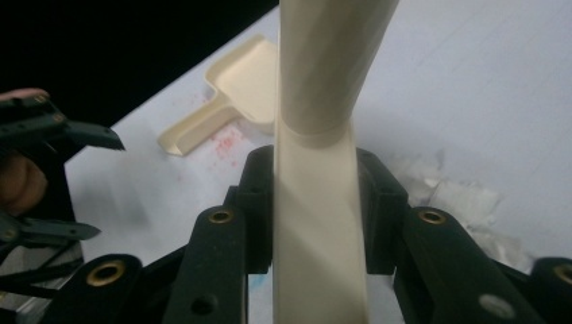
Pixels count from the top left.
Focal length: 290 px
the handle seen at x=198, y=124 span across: 1 inch
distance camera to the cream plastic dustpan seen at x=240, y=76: 14 inches
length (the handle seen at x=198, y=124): 3 inches
